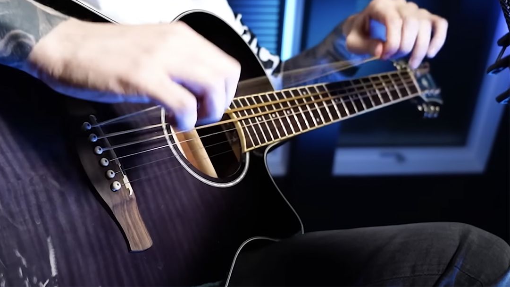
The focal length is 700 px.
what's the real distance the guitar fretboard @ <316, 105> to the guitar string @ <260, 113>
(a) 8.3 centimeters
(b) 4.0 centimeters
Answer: a
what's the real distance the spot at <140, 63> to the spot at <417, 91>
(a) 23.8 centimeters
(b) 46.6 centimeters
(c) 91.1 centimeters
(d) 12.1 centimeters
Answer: b
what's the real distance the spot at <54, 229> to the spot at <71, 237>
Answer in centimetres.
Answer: 1.8 centimeters
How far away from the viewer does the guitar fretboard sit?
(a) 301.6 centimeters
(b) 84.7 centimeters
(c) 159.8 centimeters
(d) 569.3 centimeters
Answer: b
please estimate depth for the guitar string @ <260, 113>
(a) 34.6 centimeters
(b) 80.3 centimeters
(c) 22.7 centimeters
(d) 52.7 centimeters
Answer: b
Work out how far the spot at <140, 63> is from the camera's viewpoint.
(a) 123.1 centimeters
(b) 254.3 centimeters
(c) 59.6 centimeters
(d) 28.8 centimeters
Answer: c
